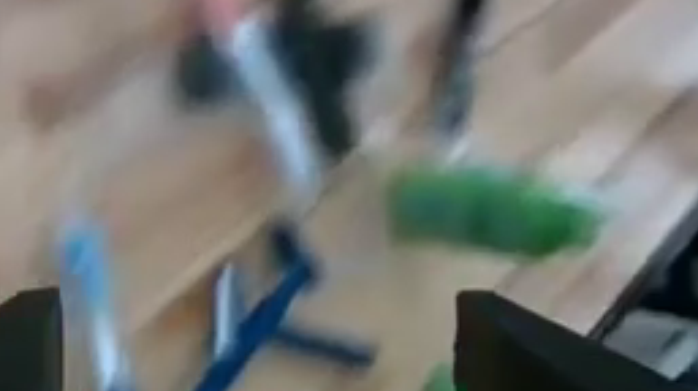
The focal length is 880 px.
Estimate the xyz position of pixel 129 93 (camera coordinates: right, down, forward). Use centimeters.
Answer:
(-8.6, -4.0, 33.5)

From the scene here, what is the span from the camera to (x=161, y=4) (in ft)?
1.12

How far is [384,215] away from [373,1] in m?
0.11

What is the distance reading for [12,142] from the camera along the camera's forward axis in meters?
0.30

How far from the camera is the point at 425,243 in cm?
48.6

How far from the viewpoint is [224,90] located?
36.9cm

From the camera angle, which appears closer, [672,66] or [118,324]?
[118,324]

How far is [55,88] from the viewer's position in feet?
1.02

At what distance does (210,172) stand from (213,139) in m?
0.01

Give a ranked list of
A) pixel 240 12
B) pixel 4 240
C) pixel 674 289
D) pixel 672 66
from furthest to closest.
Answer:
pixel 674 289 → pixel 672 66 → pixel 240 12 → pixel 4 240

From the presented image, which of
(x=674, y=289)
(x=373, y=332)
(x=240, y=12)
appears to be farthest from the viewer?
(x=674, y=289)

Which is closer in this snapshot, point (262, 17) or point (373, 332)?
point (262, 17)

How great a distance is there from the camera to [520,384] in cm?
9.0

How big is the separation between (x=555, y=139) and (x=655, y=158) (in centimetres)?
14.2

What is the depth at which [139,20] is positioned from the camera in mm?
335

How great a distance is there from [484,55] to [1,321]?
0.45 metres

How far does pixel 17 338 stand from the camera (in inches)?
3.25

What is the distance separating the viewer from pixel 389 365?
1.560 ft

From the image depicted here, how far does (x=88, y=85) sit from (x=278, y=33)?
10.0cm

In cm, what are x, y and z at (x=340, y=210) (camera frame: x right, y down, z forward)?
(-0.6, 0.7, 43.4)

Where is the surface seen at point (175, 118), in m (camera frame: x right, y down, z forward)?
(-0.071, -0.032, 0.353)

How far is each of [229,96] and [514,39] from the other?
222 mm

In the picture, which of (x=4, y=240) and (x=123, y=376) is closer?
(x=4, y=240)
